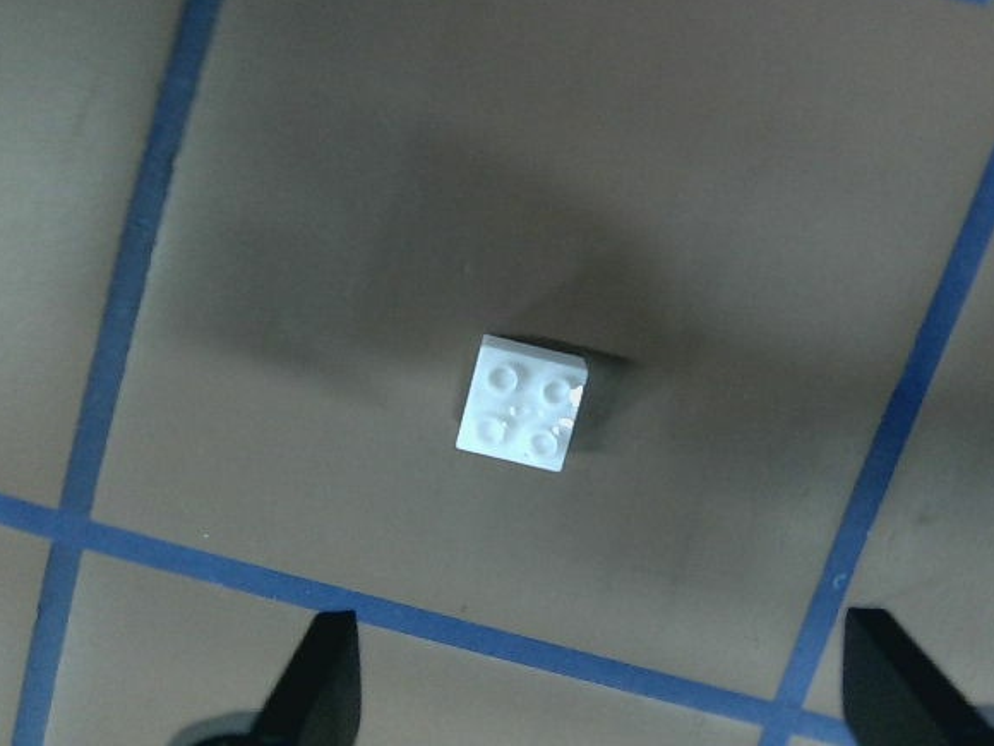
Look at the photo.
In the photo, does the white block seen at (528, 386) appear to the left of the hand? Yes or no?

Yes

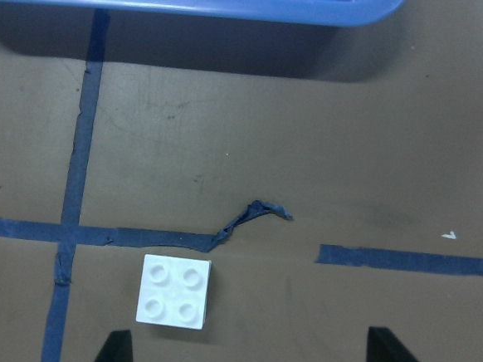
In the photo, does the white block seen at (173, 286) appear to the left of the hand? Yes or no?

Yes

